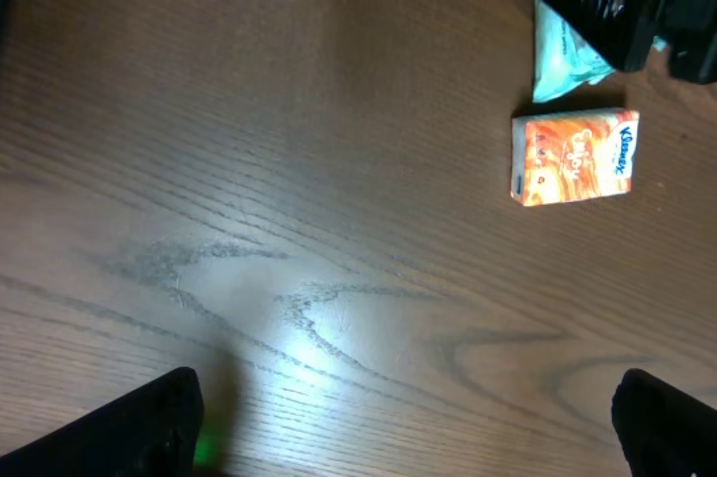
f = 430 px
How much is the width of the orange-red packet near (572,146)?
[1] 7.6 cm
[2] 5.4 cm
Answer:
[2]
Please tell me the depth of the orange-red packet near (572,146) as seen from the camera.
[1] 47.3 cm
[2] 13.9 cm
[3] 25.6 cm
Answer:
[3]
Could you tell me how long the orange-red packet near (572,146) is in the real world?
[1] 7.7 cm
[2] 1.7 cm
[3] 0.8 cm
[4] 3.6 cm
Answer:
[1]
